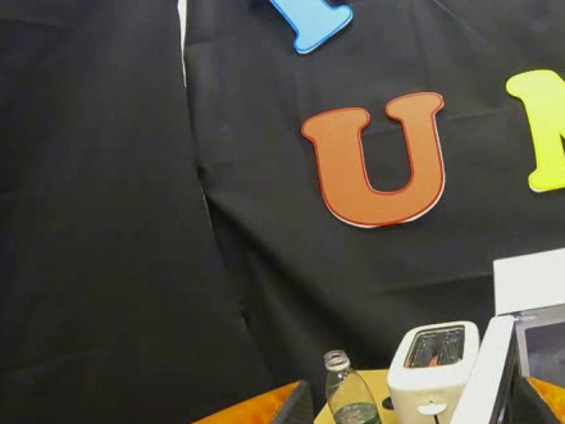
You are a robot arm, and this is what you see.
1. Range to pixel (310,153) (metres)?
Estimated at 0.880 m.
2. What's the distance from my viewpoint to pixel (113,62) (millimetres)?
The camera is 813 mm from pixel (113,62).
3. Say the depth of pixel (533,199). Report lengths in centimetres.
Somewhere near 70.9 cm.
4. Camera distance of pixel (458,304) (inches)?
Pixel (458,304) sits about 30.3 in away.
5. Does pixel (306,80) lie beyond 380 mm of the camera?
yes
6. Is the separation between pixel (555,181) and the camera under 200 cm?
yes
